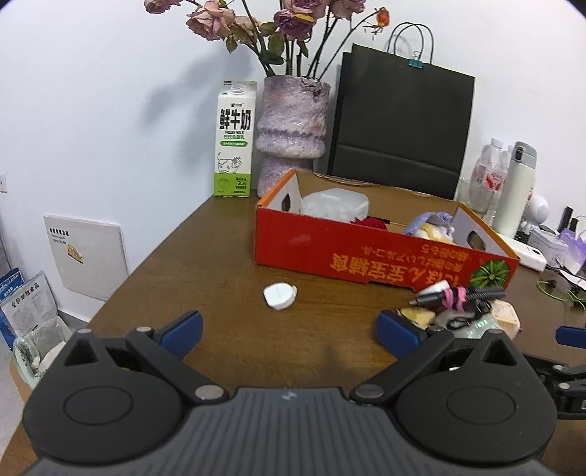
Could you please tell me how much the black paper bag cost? Sorry, I can't tell its price from the photo.
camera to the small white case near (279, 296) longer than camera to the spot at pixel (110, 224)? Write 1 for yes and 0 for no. 0
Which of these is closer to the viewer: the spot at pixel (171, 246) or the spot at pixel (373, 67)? the spot at pixel (171, 246)
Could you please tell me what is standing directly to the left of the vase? A tall white and green carton.
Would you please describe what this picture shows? A dark tabletop holds a red patterned box of assorted items, a vase of flowers, a carton, a black bag and a small white object, with black gripper parts in the foreground.
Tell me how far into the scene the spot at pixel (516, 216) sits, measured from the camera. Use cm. 43.7 centimeters
